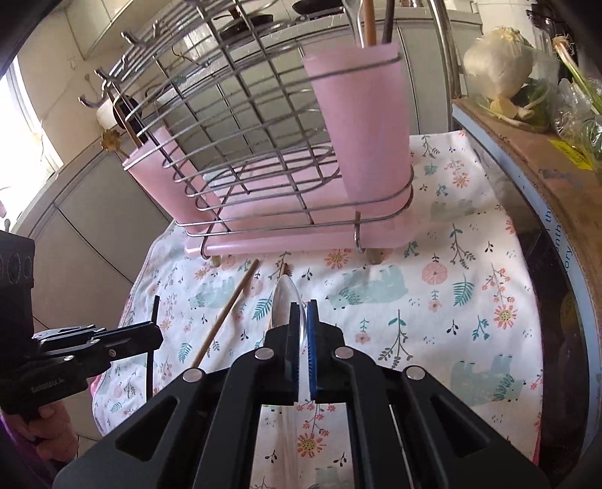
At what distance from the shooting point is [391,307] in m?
0.17

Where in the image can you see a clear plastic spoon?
[284, 301]

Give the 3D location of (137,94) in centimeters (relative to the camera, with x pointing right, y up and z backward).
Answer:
(-99.0, 92.3, -89.1)

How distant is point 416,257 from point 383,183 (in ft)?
0.26

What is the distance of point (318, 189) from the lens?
22.6 cm

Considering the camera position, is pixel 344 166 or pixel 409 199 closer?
pixel 344 166

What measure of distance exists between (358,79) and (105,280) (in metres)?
0.97

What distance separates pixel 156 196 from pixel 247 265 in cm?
13.0

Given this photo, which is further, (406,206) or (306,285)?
(306,285)

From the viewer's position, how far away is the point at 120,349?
0.10 meters

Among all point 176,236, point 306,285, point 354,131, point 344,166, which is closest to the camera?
point 354,131

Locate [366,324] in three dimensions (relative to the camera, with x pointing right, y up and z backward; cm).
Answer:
(4.9, -5.9, -16.6)

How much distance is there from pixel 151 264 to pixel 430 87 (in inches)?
41.94

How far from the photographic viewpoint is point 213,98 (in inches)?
32.77

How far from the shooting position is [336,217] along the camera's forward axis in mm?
195

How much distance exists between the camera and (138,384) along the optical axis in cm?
18.8

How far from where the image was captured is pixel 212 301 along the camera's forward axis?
234 mm

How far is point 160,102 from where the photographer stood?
32.53 inches
